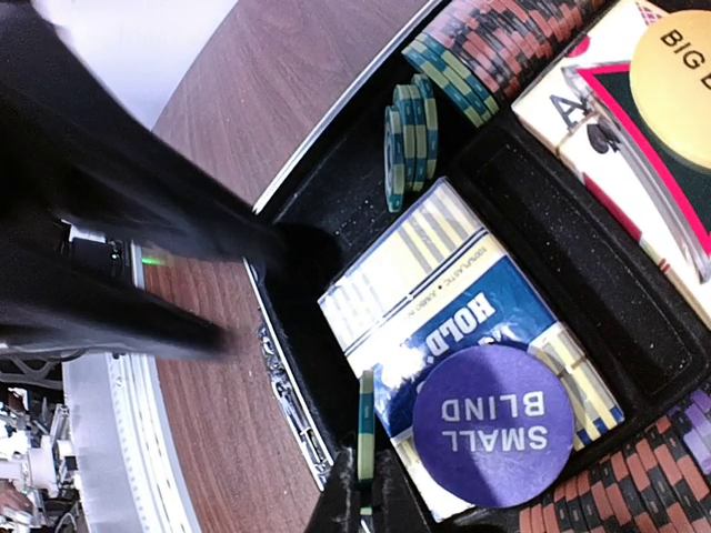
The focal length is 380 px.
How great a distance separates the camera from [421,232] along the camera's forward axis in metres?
0.119

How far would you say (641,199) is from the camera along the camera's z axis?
78 mm

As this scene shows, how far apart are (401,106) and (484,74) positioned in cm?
2.9

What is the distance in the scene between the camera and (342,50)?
20.1 centimetres

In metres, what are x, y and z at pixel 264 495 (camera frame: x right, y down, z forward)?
(-0.054, 0.131, 0.181)

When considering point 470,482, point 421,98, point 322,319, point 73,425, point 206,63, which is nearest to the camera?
point 470,482

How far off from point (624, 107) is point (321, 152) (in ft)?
0.375

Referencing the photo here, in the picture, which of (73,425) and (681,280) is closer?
(681,280)

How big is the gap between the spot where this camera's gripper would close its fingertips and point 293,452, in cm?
9.7

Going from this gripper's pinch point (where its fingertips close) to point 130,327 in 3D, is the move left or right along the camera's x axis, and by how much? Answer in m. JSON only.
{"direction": "left", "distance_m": 0.037}

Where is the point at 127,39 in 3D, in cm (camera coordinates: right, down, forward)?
(-26.5, -25.5, 31.9)

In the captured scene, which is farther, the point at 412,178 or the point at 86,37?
the point at 86,37

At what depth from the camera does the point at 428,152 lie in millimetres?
116

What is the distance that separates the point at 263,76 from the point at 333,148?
5.94 inches

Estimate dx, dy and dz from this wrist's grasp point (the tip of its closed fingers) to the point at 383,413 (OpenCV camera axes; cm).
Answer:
(0.6, -0.6, 2.3)

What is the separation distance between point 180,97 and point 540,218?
0.408 meters

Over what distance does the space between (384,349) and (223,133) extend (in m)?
0.233

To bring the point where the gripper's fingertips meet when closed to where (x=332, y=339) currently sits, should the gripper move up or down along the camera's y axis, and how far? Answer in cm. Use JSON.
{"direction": "up", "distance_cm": 2.6}

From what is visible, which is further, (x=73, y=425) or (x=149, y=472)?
(x=73, y=425)

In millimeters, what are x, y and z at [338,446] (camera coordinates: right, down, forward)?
(-7, 58, 109)

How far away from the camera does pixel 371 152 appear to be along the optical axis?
153 mm

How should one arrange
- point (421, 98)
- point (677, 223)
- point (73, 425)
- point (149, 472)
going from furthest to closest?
1. point (73, 425)
2. point (149, 472)
3. point (421, 98)
4. point (677, 223)

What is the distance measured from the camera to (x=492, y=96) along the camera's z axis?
0.107 metres

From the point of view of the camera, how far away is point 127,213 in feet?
0.268

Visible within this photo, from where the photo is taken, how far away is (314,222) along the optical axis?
17.0cm

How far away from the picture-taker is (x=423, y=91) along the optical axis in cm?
11.2

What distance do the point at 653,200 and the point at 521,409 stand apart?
0.209 ft
